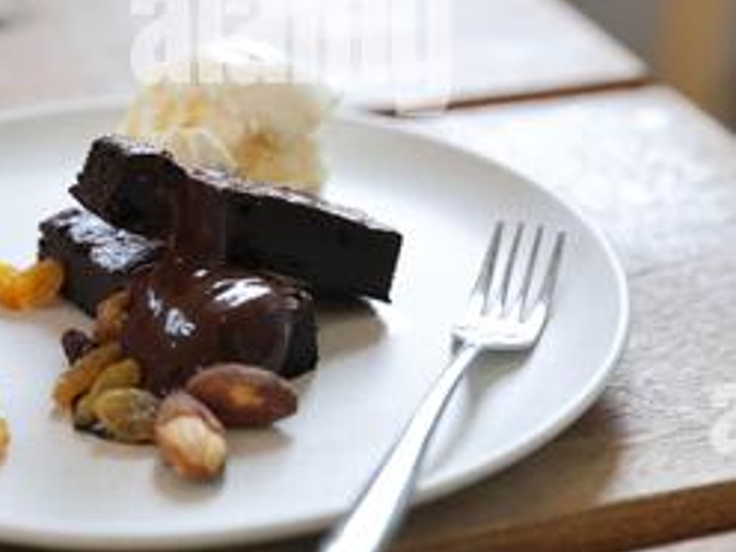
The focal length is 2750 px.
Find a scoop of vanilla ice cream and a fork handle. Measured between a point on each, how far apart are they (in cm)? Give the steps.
Scoop of vanilla ice cream: pixel (235, 114), depth: about 84.4 cm
Fork handle: pixel (390, 482), depth: about 70.0 cm
Offset in the image plane: about 10.1 cm
Depth offset = 84.4 - 70.0 = 14.4 cm
Straight-line distance = sqrt(offset in the image plane^2 + depth offset^2) = sqrt(10.1^2 + 14.4^2) = 17.6 cm
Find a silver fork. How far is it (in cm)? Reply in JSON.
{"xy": [470, 336], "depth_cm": 77.6}
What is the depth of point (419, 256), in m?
0.841
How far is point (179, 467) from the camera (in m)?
0.708
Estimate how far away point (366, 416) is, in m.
0.742
